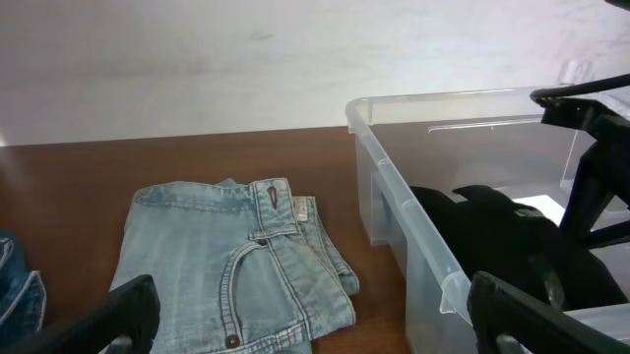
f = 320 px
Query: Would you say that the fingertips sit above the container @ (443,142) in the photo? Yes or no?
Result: No.
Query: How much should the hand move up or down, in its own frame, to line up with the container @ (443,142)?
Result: 55 mm down.
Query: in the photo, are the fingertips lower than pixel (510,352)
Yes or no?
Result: No.
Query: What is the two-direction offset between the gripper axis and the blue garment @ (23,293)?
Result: 233 mm to the left; 122 mm down.
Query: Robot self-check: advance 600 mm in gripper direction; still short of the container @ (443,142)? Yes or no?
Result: No.
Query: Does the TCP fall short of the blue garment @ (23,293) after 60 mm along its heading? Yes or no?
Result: Yes.
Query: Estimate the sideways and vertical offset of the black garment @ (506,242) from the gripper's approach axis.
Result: 149 mm to the right; 81 mm down.
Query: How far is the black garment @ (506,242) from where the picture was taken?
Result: 247 mm.
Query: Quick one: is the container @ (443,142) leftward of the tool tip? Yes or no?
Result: No.
